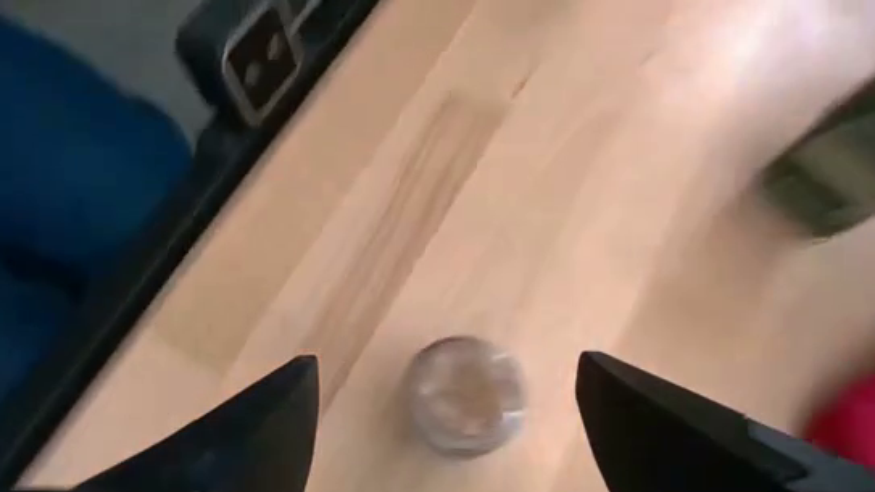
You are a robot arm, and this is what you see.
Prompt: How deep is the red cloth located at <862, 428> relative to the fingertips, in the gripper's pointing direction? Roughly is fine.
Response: ~0.07 meters.

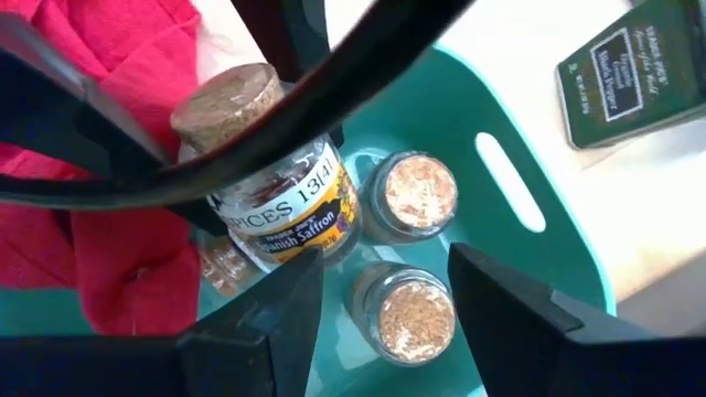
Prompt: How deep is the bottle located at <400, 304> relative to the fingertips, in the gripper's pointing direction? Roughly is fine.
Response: ~0.02 meters.

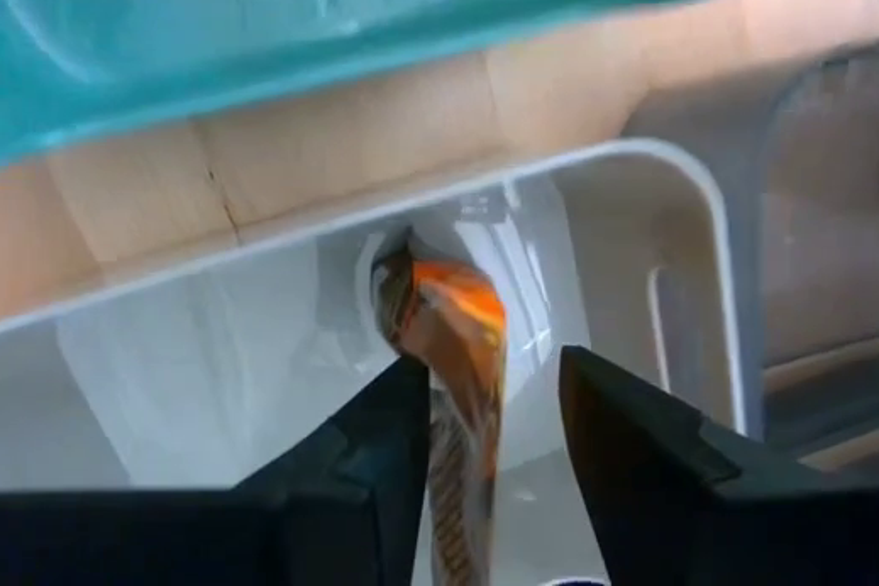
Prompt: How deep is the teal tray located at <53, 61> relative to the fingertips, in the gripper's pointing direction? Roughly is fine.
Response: ~0.07 meters.

